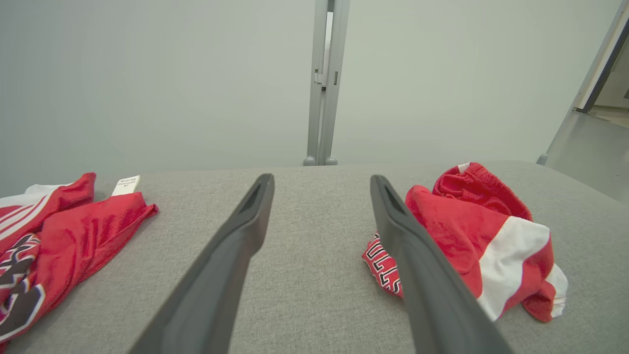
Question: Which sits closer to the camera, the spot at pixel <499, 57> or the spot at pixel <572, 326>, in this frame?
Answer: The spot at pixel <572, 326>

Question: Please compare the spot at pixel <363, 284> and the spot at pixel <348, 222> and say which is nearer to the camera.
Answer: The spot at pixel <363, 284>

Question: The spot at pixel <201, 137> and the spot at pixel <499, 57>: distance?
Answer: About 0.923 m

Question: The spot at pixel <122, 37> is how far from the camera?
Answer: About 0.524 m

